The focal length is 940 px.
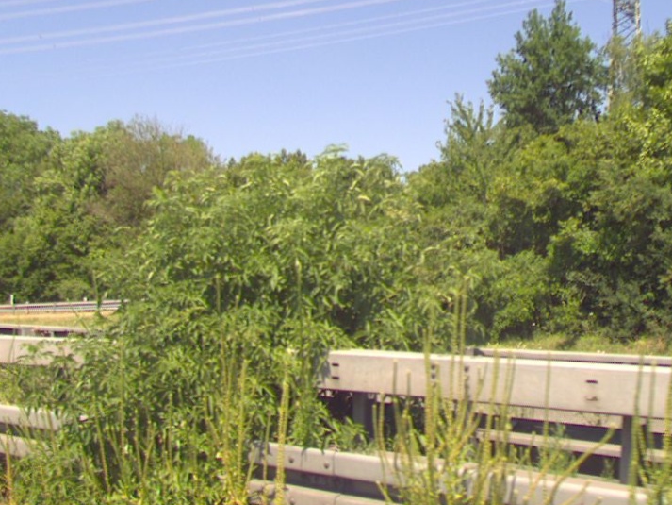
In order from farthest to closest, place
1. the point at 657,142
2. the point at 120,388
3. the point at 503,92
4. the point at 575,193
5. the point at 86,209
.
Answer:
1. the point at 86,209
2. the point at 503,92
3. the point at 575,193
4. the point at 657,142
5. the point at 120,388

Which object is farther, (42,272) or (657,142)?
(42,272)

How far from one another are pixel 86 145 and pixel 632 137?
5564cm

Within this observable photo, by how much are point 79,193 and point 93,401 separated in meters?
68.7

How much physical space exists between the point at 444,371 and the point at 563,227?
85.3 ft

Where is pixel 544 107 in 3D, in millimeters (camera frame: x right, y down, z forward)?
(11662, -7841, 52164)

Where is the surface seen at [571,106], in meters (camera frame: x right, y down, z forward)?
(14.54, -8.70, 57.42)

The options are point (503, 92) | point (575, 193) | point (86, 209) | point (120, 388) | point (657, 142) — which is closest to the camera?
point (120, 388)

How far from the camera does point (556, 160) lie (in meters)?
29.5

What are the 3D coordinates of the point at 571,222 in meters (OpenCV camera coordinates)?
(7.70, -0.95, 30.40)

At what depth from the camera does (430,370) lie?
4.00 m

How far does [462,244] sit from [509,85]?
50386 mm

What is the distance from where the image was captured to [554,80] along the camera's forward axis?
51.3m

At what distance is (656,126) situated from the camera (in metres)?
27.4

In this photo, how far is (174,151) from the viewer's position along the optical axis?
70450mm

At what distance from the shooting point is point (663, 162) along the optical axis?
27535 mm

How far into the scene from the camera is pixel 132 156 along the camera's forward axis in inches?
2770

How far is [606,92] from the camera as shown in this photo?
54966mm

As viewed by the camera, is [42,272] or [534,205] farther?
[42,272]

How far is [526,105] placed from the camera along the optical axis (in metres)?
52.3

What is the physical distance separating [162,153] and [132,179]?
3107 mm

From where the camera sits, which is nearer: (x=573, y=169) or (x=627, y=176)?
(x=627, y=176)

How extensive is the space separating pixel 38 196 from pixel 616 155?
62182 mm
